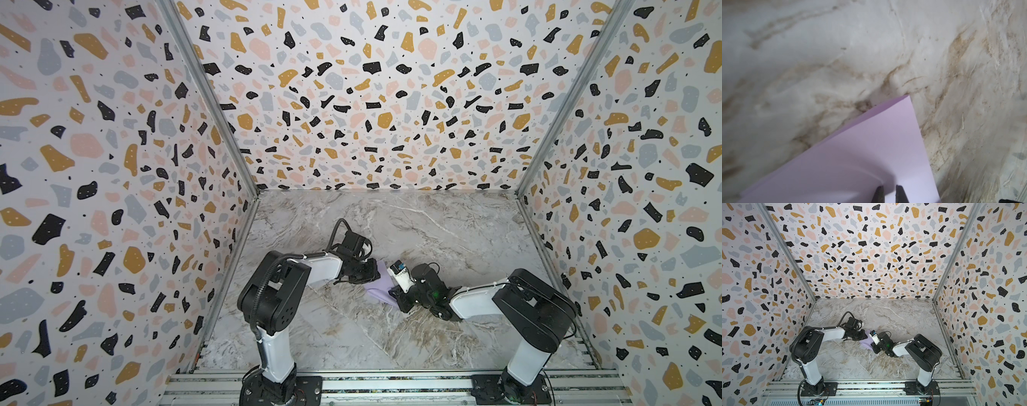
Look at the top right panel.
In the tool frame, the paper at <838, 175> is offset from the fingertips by 3.0cm to the left, 2.7cm up and 0.7cm back.
